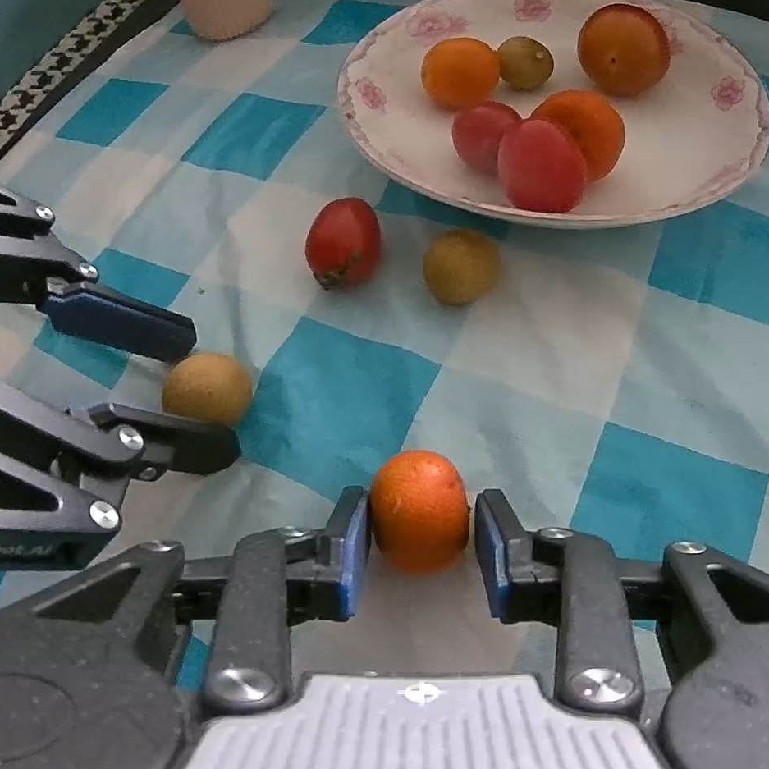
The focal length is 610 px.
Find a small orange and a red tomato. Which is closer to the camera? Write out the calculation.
Small orange: at (418, 496), depth: about 13.3 cm
Red tomato: at (341, 249), depth: about 20.1 cm
Compare the depths: 13.3 < 20.1
Answer: small orange
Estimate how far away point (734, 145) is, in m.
0.206
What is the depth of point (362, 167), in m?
0.252
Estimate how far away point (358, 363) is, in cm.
20.1
